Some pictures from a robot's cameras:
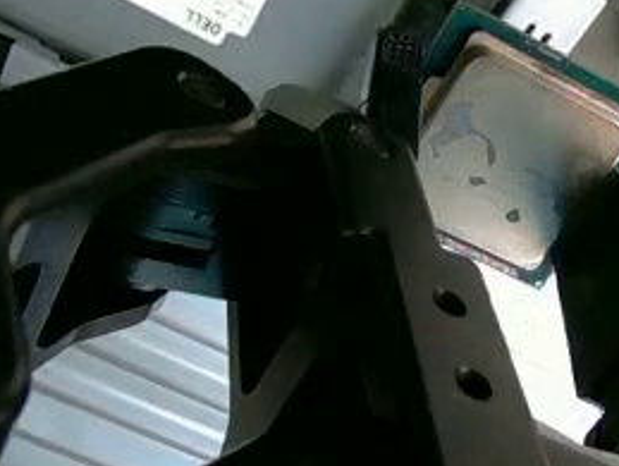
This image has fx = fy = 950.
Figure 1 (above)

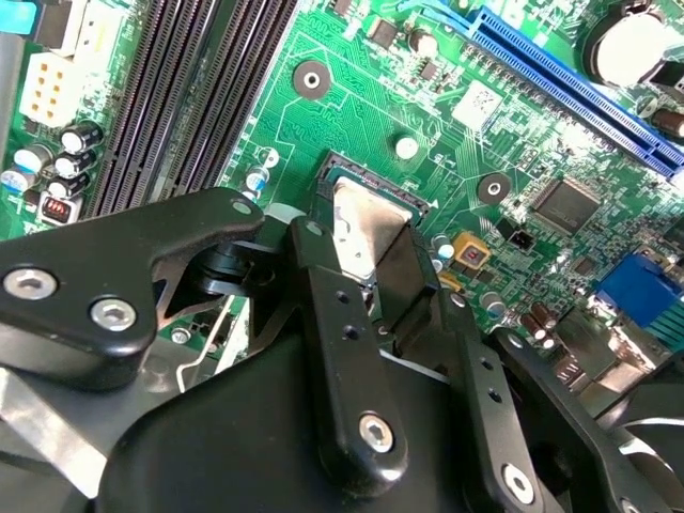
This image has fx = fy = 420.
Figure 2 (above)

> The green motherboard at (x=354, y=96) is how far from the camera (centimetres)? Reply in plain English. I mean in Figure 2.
Somewhere near 13.6 centimeters.
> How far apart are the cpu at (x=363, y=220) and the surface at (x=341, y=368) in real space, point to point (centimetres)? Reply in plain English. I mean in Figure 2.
My estimate is 8.7 centimeters.
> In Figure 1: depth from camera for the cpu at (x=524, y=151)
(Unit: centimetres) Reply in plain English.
That's 14.2 centimeters.
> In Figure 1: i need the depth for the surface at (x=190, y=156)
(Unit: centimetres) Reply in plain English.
Estimated at 10.6 centimeters.
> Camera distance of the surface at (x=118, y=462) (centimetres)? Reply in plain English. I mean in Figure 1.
Depth: 55.2 centimeters.
